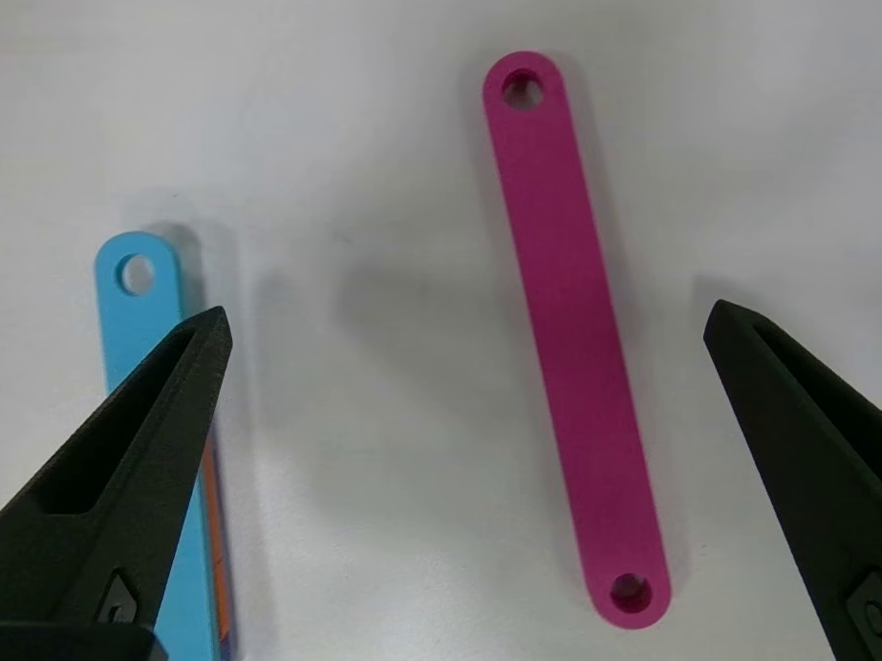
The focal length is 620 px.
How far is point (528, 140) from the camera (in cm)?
13.3
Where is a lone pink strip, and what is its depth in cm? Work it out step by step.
Location: (573, 345)
Edges: (515, 52), (639, 628)
Size in pixels = sqrt((639 - 515)**2 + (628 - 52)**2) = 589 px
Actual size ~ 12.6 cm
Depth = focal length * actual size / size in pixels = 620 * 12.6 / 589 = 13.3 cm
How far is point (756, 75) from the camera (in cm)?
13.3
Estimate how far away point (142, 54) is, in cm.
15.0
